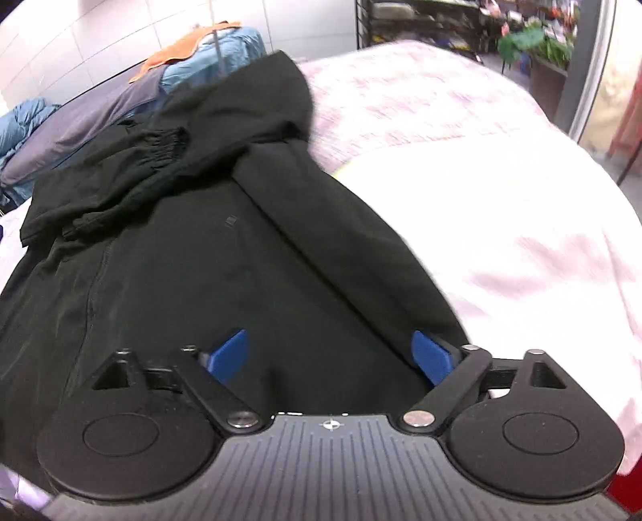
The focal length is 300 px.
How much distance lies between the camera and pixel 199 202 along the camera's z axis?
26.2 centimetres

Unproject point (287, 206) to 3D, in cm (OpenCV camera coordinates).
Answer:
(-3.1, -4.1, 21.3)

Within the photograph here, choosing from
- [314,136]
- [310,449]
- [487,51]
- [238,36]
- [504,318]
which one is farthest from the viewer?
[487,51]

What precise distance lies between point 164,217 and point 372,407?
25.3 centimetres

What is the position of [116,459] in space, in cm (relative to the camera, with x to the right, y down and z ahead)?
(-4.1, 3.8, 3.6)

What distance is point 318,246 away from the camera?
0.194 m

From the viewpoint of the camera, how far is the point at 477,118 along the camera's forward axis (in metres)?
0.262

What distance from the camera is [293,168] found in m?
0.224

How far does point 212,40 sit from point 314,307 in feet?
3.162

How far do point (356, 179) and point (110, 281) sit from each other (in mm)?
264

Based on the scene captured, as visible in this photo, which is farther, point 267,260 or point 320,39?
point 320,39

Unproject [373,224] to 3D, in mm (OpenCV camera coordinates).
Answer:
(27, -24, 185)

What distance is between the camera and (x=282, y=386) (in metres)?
0.169

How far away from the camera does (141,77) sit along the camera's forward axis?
644 millimetres

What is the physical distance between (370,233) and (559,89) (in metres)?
2.049

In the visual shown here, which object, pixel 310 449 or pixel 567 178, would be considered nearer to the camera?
pixel 310 449

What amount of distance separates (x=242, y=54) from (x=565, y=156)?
0.946 m

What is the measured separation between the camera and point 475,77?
12.67 inches

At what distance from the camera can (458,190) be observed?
201 mm

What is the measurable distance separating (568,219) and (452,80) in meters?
0.250

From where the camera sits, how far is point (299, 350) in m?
0.180

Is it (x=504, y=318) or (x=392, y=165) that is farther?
(x=392, y=165)

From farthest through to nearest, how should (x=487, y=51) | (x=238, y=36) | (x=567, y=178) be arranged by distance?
(x=487, y=51) > (x=238, y=36) > (x=567, y=178)
